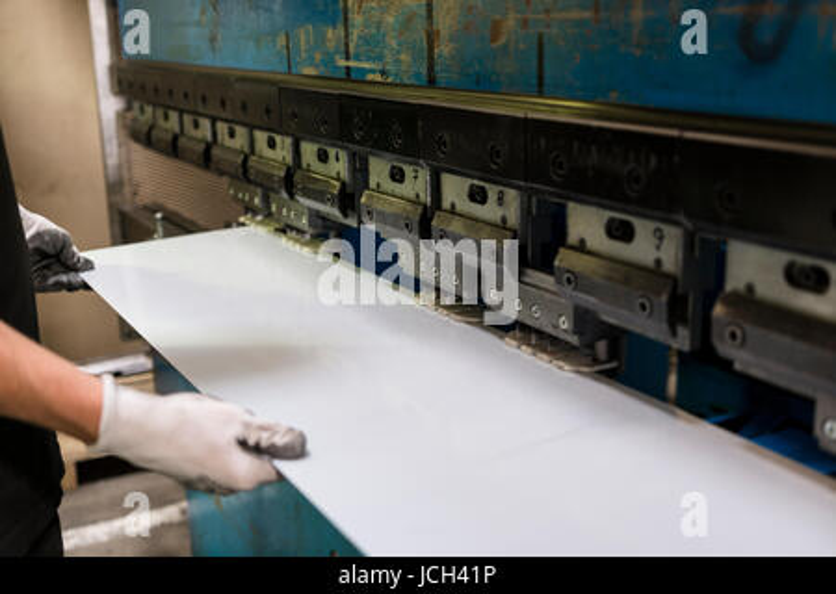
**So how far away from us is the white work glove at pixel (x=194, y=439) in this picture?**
Around 45 inches

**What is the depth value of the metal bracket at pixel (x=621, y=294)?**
Around 48 inches

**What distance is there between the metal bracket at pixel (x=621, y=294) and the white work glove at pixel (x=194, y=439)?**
Around 16 inches

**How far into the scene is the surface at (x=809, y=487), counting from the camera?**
Around 43 inches

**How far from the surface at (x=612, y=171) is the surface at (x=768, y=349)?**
Around 8 inches

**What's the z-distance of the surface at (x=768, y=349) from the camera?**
Around 43 inches

